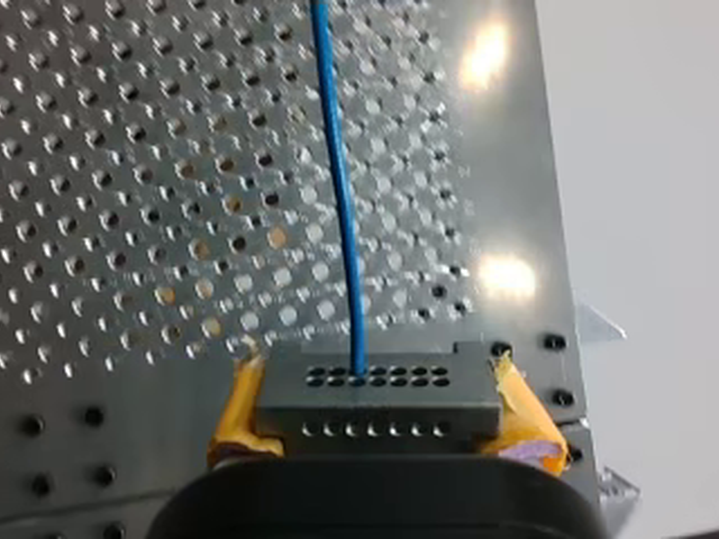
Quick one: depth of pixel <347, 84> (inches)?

~13.8 inches

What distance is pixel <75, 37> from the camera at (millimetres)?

~338 millimetres

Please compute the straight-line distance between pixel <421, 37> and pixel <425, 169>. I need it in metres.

~0.068 metres

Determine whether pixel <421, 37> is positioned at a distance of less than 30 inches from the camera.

Yes

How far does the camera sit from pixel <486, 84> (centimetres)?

~35.7 centimetres

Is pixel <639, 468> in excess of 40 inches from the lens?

No

